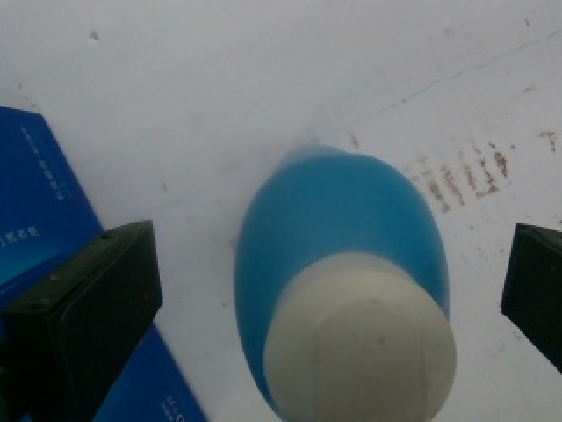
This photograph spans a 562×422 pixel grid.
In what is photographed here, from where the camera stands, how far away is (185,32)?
9.41 inches

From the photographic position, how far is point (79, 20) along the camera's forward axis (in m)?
0.24

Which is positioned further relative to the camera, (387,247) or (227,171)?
(227,171)

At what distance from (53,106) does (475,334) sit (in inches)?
12.99

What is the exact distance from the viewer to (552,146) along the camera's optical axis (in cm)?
25.8

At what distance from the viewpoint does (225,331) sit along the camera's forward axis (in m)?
0.27

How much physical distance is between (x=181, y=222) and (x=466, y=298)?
20.9cm

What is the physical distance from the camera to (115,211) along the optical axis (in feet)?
0.83

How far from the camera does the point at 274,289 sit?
7.9 centimetres

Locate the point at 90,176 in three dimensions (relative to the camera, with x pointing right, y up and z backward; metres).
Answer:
(-0.124, 0.022, -0.251)

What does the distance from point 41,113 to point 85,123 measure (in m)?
0.03

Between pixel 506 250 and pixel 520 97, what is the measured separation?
10.6 centimetres

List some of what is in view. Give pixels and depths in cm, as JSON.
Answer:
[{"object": "blue bottle", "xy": [341, 264], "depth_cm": 6.9}]

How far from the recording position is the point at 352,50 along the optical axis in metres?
0.24

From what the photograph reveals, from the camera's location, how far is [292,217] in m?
0.08

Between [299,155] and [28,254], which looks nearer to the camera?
[28,254]

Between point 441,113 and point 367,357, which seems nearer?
point 367,357

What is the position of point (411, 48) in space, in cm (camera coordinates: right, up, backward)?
(8.5, 10.5, -24.3)
